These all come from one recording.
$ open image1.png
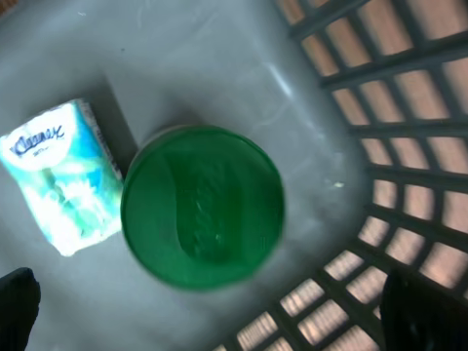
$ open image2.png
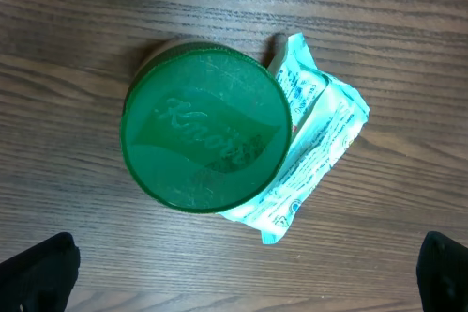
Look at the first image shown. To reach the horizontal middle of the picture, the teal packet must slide right.
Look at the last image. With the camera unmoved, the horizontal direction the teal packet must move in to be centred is left.
